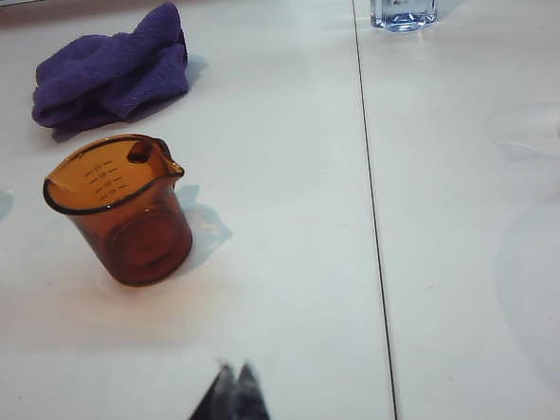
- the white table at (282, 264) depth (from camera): 230 mm
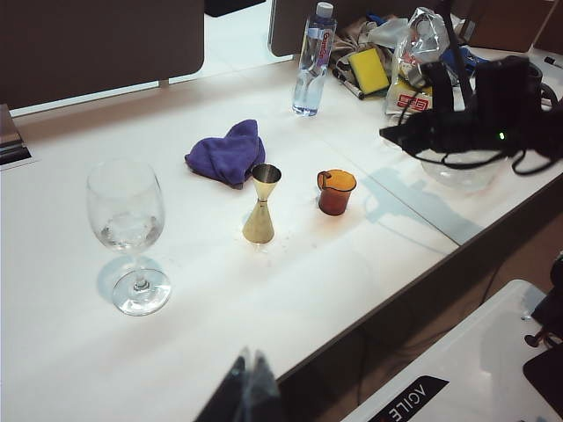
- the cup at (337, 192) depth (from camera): 672 mm
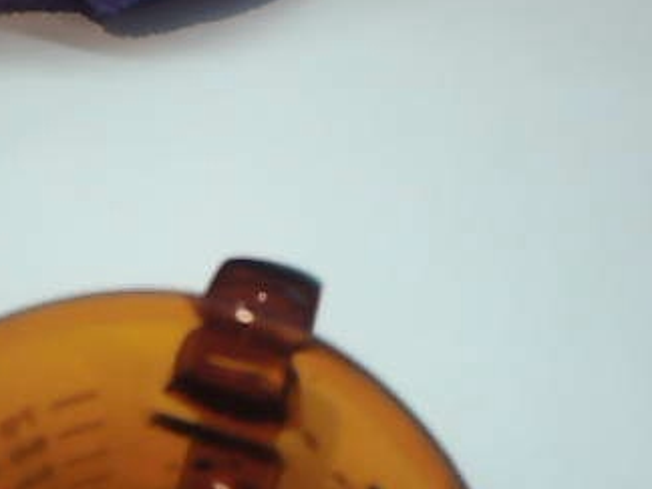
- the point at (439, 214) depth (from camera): 181 mm
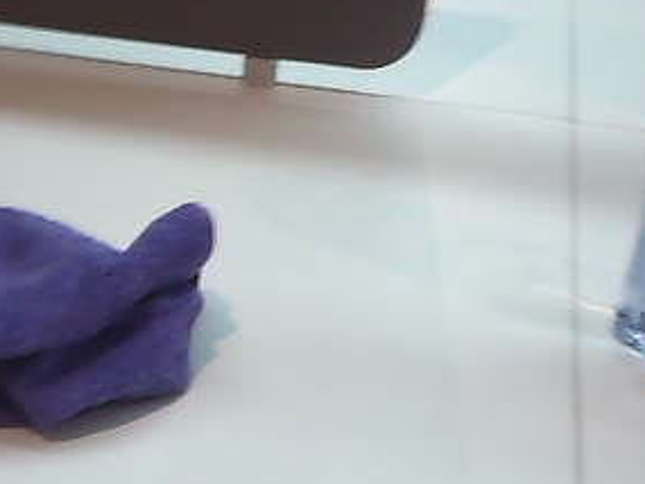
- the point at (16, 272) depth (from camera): 409 mm
